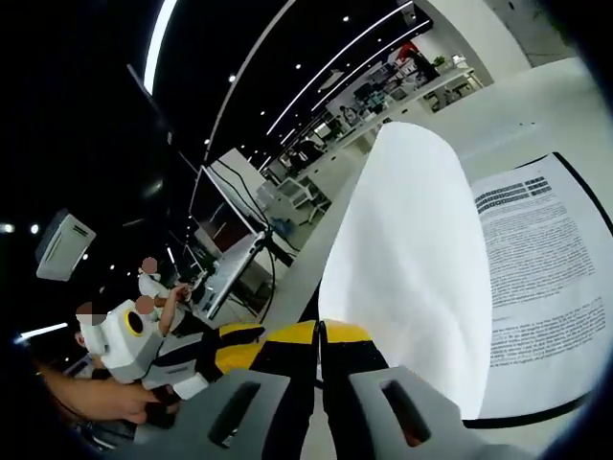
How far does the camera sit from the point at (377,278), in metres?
The point at (377,278) sits about 0.123 metres away.

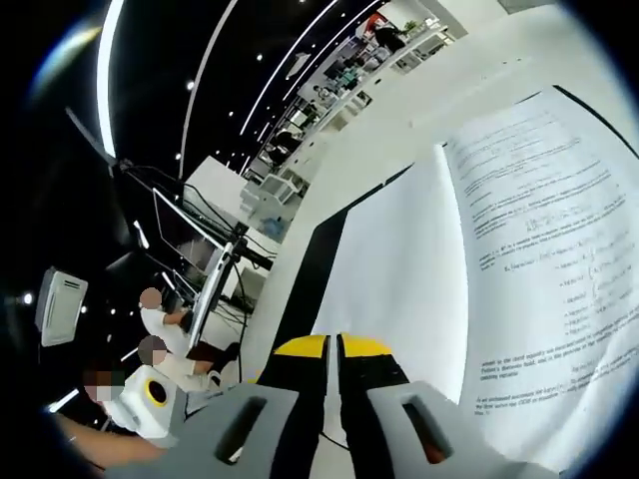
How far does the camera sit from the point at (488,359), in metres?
The point at (488,359) sits about 0.073 metres away.

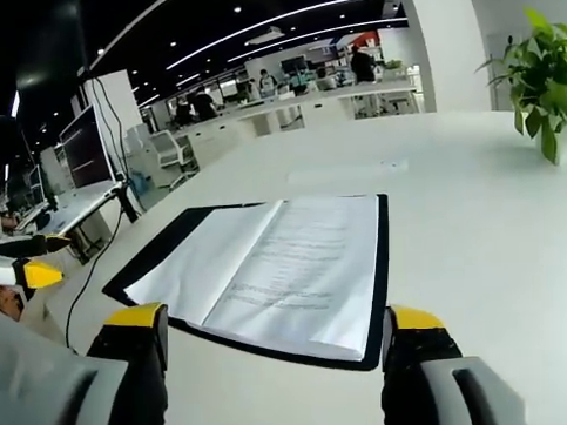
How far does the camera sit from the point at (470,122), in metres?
The point at (470,122) sits about 0.673 metres away.

